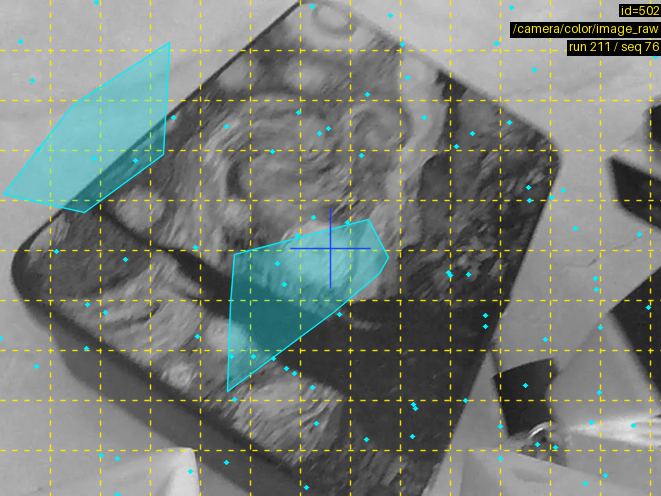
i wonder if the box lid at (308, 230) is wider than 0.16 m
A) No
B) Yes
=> A) No
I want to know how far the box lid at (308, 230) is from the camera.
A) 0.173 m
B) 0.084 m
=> A) 0.173 m
